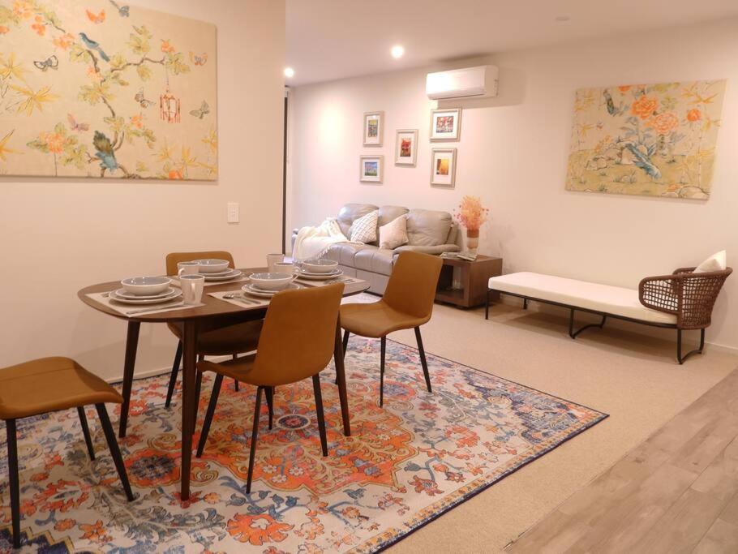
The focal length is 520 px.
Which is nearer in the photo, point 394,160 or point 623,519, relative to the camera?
point 623,519

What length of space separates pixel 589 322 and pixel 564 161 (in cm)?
158

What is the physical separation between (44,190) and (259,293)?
4.64 ft

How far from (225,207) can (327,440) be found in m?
1.75

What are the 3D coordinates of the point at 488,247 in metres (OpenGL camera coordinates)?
(1.34, 0.33, -5.88)

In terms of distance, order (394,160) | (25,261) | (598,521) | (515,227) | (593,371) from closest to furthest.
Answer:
(598,521) → (25,261) → (593,371) → (515,227) → (394,160)

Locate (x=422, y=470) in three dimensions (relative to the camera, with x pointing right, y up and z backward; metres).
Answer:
(0.24, -0.88, -2.38)

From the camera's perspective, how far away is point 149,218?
318 centimetres

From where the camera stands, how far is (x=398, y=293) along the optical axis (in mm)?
3291

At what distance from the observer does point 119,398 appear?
1919mm

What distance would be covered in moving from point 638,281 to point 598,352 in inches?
37.2

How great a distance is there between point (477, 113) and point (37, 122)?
4341 millimetres

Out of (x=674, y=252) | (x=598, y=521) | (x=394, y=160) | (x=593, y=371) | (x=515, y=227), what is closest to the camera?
(x=598, y=521)

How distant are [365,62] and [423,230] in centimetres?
211

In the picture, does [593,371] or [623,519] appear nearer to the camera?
[623,519]

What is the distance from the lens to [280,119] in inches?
143

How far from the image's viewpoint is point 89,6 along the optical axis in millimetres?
2768

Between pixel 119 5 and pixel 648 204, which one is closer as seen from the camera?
pixel 119 5

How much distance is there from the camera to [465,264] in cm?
530

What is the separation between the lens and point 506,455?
255 cm

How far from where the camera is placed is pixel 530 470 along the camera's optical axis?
2.44 m

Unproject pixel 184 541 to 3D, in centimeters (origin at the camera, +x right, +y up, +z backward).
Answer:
(-65, -93, -185)

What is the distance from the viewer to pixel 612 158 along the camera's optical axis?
476 cm
